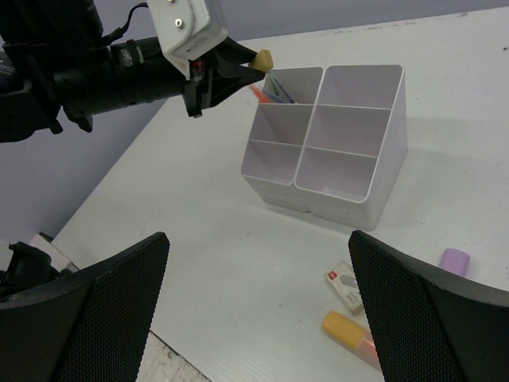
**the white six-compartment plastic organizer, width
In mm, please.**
212

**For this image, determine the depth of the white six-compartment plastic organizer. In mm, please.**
379

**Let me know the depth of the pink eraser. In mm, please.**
313

